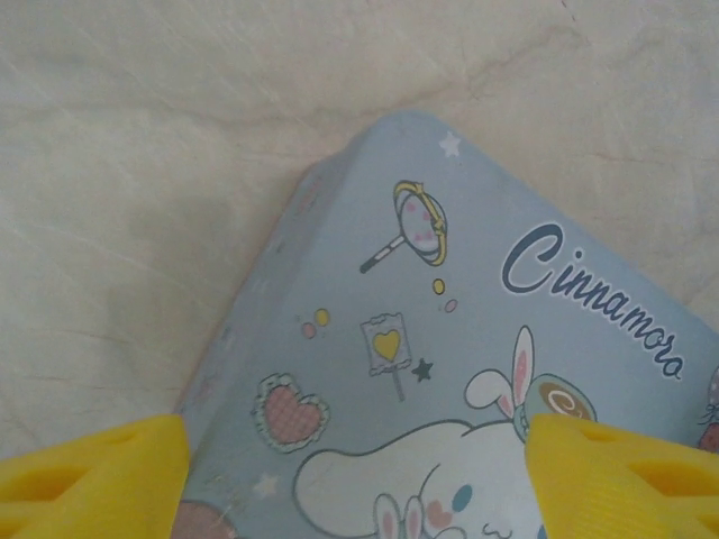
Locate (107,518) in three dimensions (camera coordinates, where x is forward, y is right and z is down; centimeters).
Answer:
(6.5, -3.7, 3.7)

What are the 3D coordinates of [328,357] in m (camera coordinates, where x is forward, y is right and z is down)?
(0.098, -0.005, 0.019)

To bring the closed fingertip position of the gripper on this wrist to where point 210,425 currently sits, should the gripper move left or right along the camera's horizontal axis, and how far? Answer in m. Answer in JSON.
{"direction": "left", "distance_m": 0.031}

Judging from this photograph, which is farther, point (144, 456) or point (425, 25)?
point (425, 25)

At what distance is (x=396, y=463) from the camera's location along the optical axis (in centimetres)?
10.8

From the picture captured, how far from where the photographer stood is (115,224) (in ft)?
0.49

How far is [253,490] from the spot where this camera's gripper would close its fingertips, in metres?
0.03

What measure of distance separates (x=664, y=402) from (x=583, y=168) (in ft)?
0.40

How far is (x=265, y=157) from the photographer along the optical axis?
16.6 cm

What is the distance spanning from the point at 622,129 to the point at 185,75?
0.21 m

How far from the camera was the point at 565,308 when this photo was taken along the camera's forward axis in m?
0.13

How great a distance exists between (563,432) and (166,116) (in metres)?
0.15

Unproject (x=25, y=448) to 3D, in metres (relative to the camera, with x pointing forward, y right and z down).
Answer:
(0.148, -0.111, 0.060)

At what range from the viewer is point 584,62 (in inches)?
8.43

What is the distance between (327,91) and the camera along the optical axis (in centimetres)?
17.2

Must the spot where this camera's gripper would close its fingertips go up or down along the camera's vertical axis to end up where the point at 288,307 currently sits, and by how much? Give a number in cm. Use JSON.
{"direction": "up", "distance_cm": 2.8}

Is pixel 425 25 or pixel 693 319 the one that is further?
pixel 425 25

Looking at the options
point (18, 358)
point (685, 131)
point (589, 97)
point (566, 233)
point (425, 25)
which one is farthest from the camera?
point (685, 131)

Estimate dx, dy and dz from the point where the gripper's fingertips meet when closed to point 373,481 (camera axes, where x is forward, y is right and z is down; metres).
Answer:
(0.013, 0.004, 0.016)

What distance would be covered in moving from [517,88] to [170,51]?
14.8cm

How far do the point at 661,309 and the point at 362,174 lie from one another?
0.11m

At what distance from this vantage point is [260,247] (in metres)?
0.17

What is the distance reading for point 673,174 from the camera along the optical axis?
24.3 centimetres

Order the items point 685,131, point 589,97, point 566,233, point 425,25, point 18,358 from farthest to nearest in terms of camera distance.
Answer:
point 685,131, point 589,97, point 425,25, point 18,358, point 566,233

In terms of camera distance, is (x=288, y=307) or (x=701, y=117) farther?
(x=701, y=117)

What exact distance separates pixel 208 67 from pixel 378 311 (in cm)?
11.4

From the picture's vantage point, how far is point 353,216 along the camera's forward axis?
96mm
